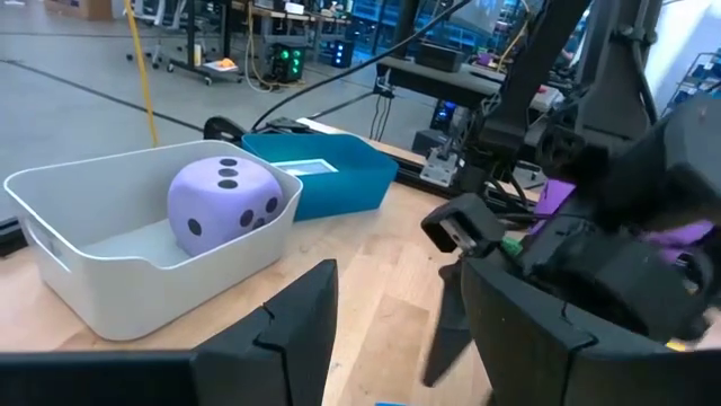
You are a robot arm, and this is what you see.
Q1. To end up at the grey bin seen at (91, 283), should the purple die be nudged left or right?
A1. Left

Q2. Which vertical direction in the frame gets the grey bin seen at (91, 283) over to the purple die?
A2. Up

